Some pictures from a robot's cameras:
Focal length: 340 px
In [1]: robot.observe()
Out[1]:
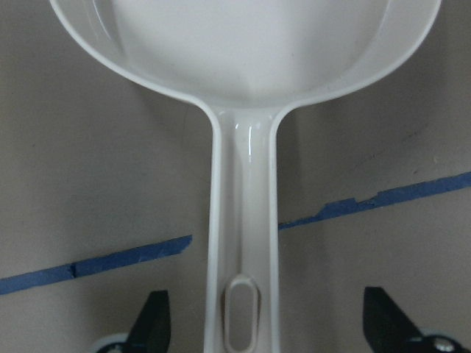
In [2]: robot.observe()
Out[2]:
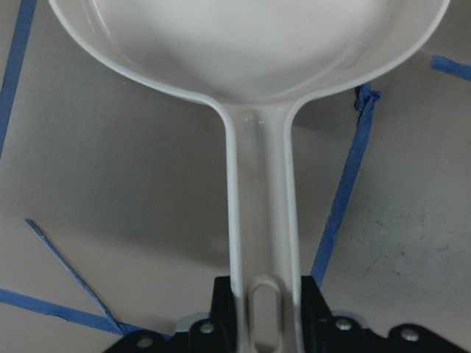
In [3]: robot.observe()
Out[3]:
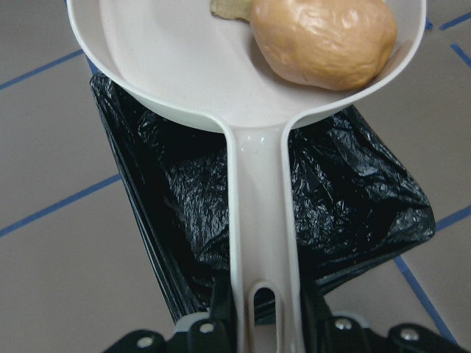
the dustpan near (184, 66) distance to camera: 231 mm
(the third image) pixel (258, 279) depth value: 149 mm
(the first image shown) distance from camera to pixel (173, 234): 222 mm
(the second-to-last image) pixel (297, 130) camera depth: 233 mm
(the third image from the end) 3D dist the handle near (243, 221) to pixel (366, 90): 136 mm
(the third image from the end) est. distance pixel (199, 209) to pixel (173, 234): 23 mm
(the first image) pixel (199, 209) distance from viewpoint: 223 mm
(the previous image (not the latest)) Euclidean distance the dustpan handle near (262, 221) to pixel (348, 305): 132 mm
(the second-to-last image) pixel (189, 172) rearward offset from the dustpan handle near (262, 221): 79 mm
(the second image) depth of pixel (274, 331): 131 mm
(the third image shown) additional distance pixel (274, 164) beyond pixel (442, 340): 59 mm
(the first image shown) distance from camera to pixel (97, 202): 220 mm
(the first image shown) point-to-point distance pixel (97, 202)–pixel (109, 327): 81 mm
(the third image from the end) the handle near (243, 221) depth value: 155 mm
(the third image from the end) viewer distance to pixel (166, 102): 222 mm
